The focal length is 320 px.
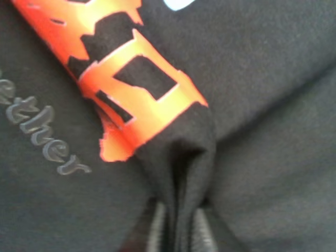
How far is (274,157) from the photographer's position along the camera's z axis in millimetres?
116

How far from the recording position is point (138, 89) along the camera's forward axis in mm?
102

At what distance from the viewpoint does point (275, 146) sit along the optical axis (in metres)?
0.116

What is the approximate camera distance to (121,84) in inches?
4.01

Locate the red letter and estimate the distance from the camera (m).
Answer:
(142,100), 0.103 m
